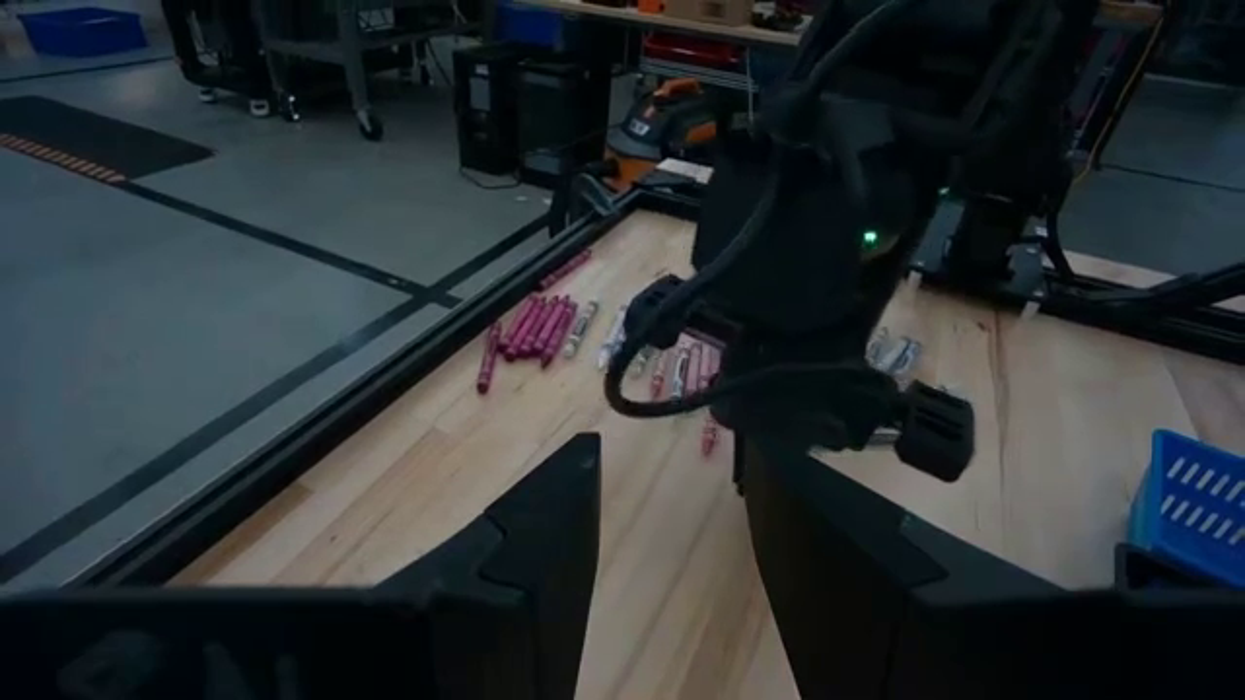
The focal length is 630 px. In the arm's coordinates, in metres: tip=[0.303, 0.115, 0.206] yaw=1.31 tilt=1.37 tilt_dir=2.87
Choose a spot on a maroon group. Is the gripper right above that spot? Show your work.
Maroon group: pixel (535, 333)
Spot straight below the gripper: below the picture
Offset right in the picture ≈ -0.069 m
Offset up in the picture ≈ 0.348 m
Picture right, in the arm's axes = (cos(yaw), sin(yaw)) = (cos(1.31), sin(1.31)) = (0.258, 0.966)
Picture up, in the arm's axes = (-sin(yaw), cos(yaw)) = (-0.966, 0.258)
Move = offset right × picture right + offset up × picture up = -0.069 × (0.258, 0.966) + 0.348 × (-0.966, 0.258) = (-0.354, 0.023) m
Goal = tip + move = (0.303, 0.115) + (-0.354, 0.023) = (-0.051, 0.138) m
Length of the move = √((-0.354)² + 0.023²) = 0.355 m
Lined up (within 0.02 m)? 0.355 ≥ 0.02, so no
